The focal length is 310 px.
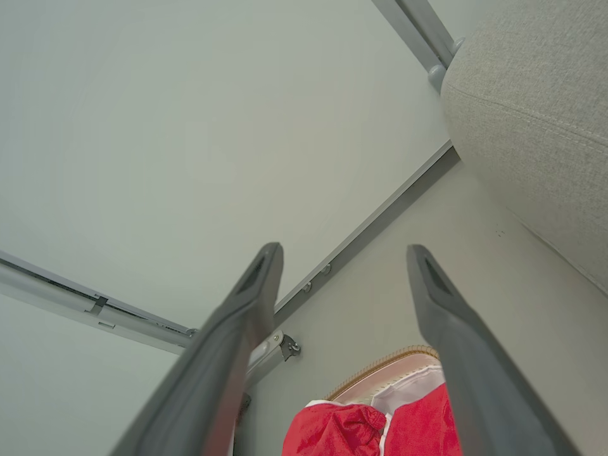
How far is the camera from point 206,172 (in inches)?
28.24

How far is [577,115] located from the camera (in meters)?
0.20

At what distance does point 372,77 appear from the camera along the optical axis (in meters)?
0.63

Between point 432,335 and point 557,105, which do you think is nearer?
point 432,335

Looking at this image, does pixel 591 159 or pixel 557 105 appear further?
pixel 557 105

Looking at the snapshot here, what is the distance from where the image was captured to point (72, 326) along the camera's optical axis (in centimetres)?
74.1

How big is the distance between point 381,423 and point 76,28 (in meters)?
0.83

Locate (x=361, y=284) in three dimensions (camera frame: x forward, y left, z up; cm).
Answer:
(81.7, -15.5, -15.1)

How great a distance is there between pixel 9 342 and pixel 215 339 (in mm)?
820

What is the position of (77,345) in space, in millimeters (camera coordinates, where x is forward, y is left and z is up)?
(718, 498, -260)

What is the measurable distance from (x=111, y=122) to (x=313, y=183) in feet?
1.42

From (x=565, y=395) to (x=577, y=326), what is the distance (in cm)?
9.5

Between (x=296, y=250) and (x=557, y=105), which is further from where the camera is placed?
(x=296, y=250)

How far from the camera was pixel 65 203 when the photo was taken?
2.394 feet

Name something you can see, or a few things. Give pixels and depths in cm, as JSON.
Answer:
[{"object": "clothing", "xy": [365, 430], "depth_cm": 45.0}]

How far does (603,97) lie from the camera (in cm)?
18.6

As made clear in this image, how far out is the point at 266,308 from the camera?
3.61 inches

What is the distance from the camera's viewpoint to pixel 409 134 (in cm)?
69.7
